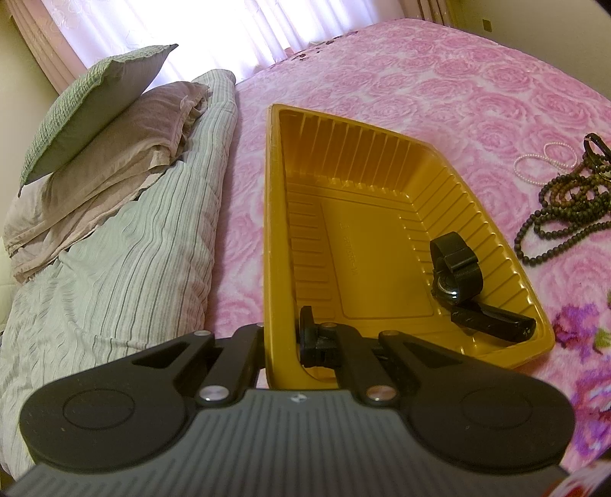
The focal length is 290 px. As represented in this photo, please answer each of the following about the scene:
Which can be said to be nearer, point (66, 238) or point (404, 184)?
point (404, 184)

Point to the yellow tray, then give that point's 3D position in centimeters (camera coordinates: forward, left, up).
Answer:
(275, 237), at (14.5, 1.2, 0.3)

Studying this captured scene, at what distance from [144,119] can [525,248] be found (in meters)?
0.644

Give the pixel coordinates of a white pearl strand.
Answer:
(547,156)

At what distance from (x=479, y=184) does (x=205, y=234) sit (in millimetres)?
361

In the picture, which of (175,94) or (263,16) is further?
(263,16)

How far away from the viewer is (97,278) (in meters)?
0.306

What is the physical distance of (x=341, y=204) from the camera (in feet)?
0.908

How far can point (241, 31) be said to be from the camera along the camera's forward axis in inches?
53.11

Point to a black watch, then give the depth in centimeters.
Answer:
[458,275], 18.0 centimeters

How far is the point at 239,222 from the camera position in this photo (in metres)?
0.432

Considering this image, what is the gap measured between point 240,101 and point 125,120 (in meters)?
0.537

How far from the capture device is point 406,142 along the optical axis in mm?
294

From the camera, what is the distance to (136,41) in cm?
125.8

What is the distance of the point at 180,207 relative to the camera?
379mm

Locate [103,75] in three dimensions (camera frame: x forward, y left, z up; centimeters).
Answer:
(32.8, 32.7, 27.8)

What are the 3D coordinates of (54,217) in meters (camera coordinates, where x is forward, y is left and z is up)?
(0.515, 0.613, 0.063)

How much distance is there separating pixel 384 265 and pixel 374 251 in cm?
1.7

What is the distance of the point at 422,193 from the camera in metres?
0.304

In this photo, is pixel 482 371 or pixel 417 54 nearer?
pixel 482 371

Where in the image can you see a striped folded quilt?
[134,260]
